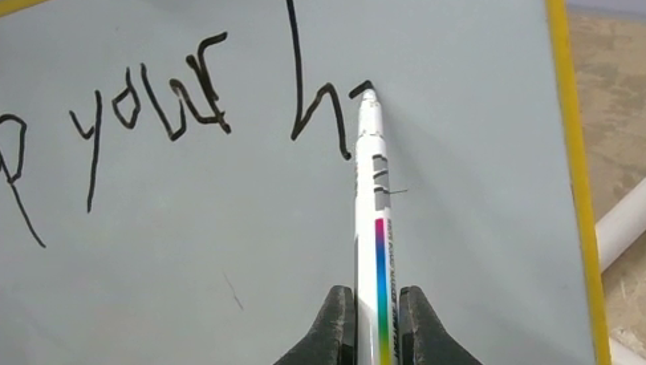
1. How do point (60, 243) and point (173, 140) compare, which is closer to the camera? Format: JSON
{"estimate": "point (173, 140)"}
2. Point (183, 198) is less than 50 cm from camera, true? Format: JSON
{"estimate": true}
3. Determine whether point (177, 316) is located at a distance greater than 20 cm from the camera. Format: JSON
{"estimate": true}
